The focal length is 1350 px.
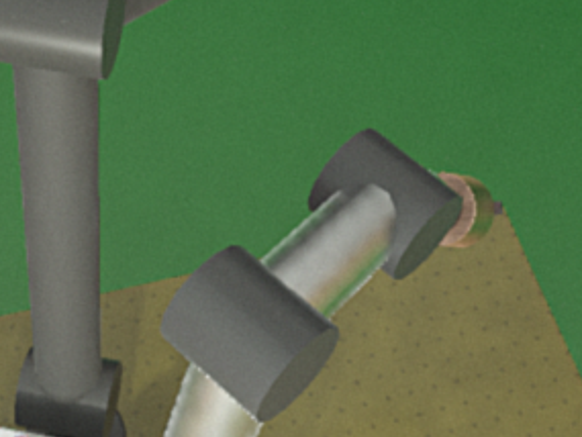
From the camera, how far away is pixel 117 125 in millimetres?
2764

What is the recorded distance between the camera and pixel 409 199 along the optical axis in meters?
1.227

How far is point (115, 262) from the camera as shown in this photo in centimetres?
259.1

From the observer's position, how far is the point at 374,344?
1.692 m

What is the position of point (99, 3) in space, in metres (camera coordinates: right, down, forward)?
(-0.144, -0.162, 1.013)

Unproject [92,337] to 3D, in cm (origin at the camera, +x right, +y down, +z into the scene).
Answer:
(-19.9, 12.0, 135.3)

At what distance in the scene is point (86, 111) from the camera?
110.8 centimetres

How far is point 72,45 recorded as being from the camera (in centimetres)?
102.0

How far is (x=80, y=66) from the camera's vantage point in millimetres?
1034

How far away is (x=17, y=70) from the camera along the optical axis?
1.074 m

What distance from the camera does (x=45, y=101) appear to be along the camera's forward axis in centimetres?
108.1
